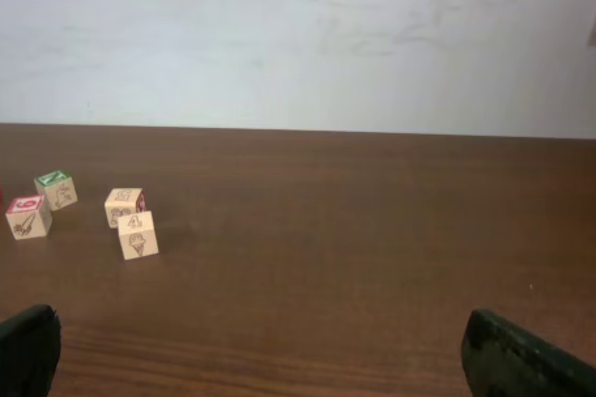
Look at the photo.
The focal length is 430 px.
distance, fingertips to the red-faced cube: 38 centimeters.
